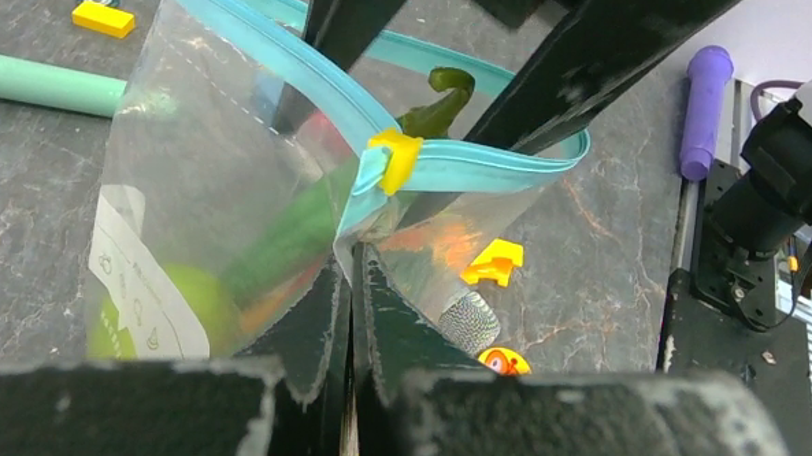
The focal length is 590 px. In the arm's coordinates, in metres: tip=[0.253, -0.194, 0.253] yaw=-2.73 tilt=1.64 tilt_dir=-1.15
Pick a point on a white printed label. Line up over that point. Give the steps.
White printed label: at (156, 315)
Going straight down, the gripper lands at: (353, 254)
Offset right in the picture ≈ -0.061 m
Offset up in the picture ≈ 0.025 m (measured parallel to the ground, though from here the point appears below the landing spot)
Picture right, in the arm's axes = (cos(yaw), sin(yaw)) = (cos(-2.73), sin(-2.73)) = (-0.916, -0.400)
Picture up, in the arm's axes = (-sin(yaw), cos(yaw)) = (0.400, -0.916)
Move = offset right * picture right + offset up * picture up = -0.061 * (-0.916, -0.400) + 0.025 * (0.400, -0.916) = (0.066, 0.001) m
New position = tip + move = (0.253, -0.194) + (0.066, 0.001) = (0.319, -0.193) m
Distance to move = sqrt(0.066^2 + 0.001^2) = 0.066 m
Lined up already (within 0.02 m)? 0.066 >= 0.02, so no
